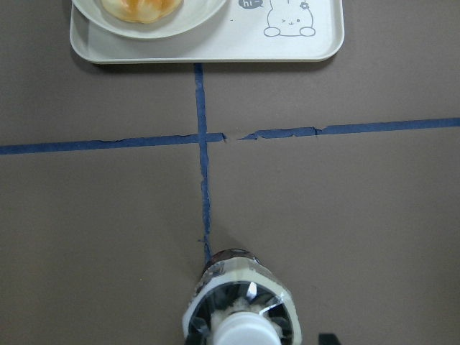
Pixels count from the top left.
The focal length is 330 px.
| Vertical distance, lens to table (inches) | 14.0 |
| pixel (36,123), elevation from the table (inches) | 0.0 |
